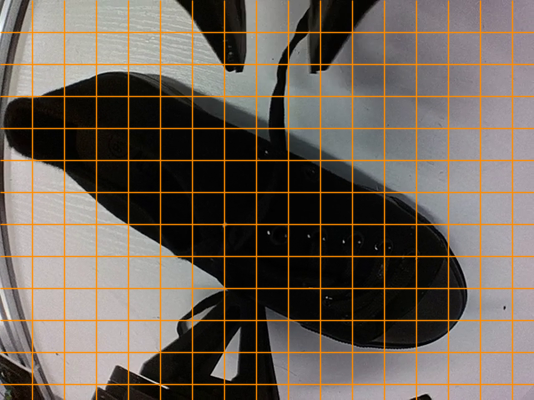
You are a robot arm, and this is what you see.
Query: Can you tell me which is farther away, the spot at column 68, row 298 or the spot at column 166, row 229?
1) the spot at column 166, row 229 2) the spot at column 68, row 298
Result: 2) the spot at column 68, row 298
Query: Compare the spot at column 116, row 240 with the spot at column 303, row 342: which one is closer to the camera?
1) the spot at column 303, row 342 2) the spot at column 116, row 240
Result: 2) the spot at column 116, row 240
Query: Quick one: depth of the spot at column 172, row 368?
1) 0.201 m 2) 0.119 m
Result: 2) 0.119 m
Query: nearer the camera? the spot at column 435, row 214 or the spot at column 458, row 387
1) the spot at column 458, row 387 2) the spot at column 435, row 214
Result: 2) the spot at column 435, row 214
